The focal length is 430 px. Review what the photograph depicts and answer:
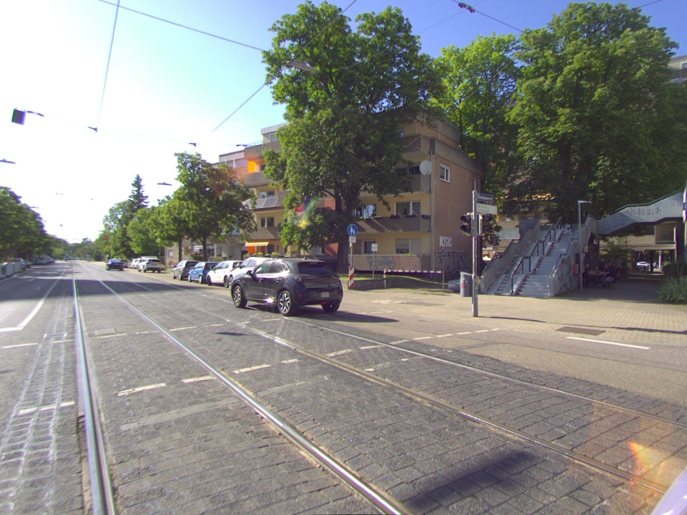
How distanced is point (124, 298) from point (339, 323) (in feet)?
31.5

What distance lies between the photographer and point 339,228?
27.2 metres

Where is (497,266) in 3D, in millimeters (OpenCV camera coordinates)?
(7758, 448, 21260)

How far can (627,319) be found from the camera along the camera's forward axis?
11.1m

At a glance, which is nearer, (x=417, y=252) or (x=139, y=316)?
(x=139, y=316)

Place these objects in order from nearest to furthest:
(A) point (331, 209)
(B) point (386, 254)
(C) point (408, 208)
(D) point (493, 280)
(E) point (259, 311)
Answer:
(E) point (259, 311) → (D) point (493, 280) → (A) point (331, 209) → (B) point (386, 254) → (C) point (408, 208)

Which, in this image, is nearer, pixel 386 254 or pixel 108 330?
pixel 108 330

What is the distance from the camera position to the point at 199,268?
28.5 metres

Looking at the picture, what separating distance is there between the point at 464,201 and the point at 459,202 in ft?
3.75

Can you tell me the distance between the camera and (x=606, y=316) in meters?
11.7

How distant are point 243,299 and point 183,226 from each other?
28167 millimetres

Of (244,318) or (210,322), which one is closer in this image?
(210,322)

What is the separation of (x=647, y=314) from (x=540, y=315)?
3.30 meters

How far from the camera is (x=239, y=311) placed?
38.2 ft

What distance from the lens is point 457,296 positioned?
1700 cm

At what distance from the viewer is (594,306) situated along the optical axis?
14013 millimetres

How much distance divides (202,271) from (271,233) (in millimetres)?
15391

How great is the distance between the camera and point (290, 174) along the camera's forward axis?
2686 cm

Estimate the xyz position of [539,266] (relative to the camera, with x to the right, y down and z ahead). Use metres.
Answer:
(10.37, 0.44, 22.23)

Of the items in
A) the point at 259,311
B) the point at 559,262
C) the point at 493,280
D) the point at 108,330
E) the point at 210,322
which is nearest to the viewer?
the point at 108,330

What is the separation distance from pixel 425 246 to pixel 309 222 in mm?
9426

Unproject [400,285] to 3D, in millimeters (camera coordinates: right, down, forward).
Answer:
(3182, 1495, 23722)

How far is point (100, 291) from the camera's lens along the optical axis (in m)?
18.2
